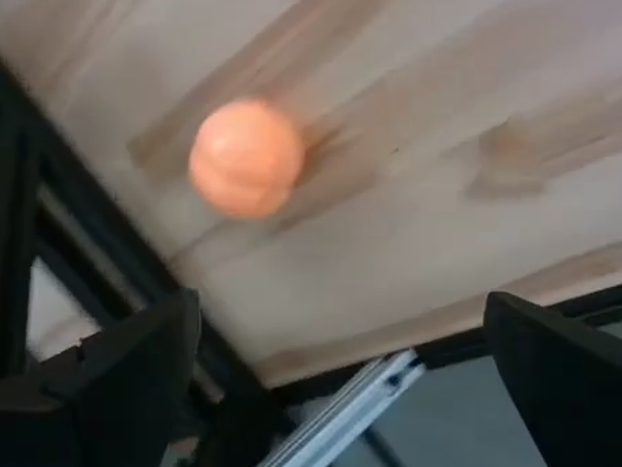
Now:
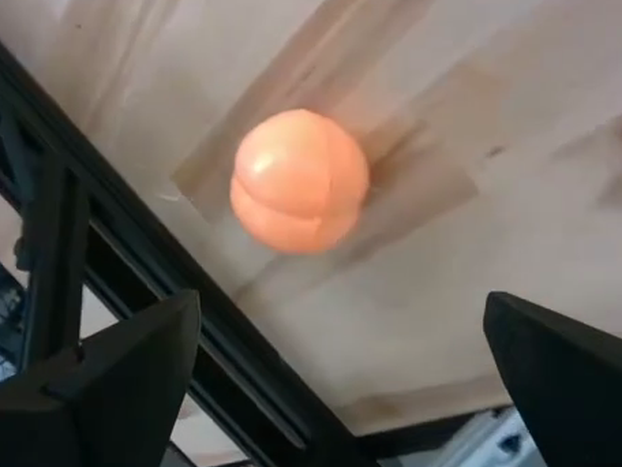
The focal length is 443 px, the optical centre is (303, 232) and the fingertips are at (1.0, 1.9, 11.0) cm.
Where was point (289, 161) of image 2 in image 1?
[243, 142]
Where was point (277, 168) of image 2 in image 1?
[233, 147]
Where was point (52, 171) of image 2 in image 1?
[7, 130]
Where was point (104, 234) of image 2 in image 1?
[50, 193]
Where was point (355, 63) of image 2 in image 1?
[300, 69]
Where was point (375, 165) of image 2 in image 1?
[309, 151]
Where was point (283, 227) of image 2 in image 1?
[233, 195]
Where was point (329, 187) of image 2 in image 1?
[272, 166]
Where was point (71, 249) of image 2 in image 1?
[24, 203]
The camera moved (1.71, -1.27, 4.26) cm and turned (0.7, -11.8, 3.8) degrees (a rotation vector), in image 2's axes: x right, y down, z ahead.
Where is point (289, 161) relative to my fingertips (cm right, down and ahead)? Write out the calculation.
Same point in image 1: (243, 142)
Lens distortion: small
Corrected for the turn = (243, 142) rotated by (-0.7, 11.8, -3.8) degrees = (329, 149)
Shift in x = 329 - 289 = 40 px
Pixels from centre = 329 - 303 = 26 px
Depth = (focal length × move right - pixels from centre × move ahead) / shift = (443 × 1.71 - 26 × 4.26) / 40 = (757.53 - 110.76) / 40 = 646.77 / 40 = 16.2 cm
Right of the camera = (x - centre x) × depth / focal length = (289 - 303) × 16.2 / 443 = -0.5 cm
Down from the camera = (y - centre y) × depth / focal length = (161 - 232) × 16.2 / 443 = -2.6 cm
Offset = (right, down, depth) - fingertips = (-0.5, -2.6, 16.2) - (1.0, 1.9, 11.0) = (-1.5, -4.5, 5.2) cm
Between the fingers? no
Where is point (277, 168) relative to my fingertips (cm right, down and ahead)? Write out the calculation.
Same point in image 1: (233, 147)
Lens distortion: small
Corrected for the turn = (233, 147) rotated by (-0.7, 11.8, -3.8) degrees = (320, 155)
Shift in x = 320 - 277 = 43 px
Pixels from centre = 320 - 303 = 17 px
Depth = (focal length × move right - pixels from centre × move ahead) / shift = (443 × 1.71 - 17 × 4.26) / 43 = (757.53 - 72.42) / 43 = 685.11 / 43 = 15.9 cm
Right of the camera = (x - centre x) × depth / focal length = (277 - 303) × 15.9 / 443 = -0.9 cm
Down from the camera = (y - centre y) × depth / focal length = (168 - 232) × 15.9 / 443 = -2.3 cm
Offset = (right, down, depth) - fingertips = (-0.9, -2.3, 15.9) - (1.0, 1.9, 11.0) = (-1.9, -4.2, 4.9) cm
Between the fingers? no
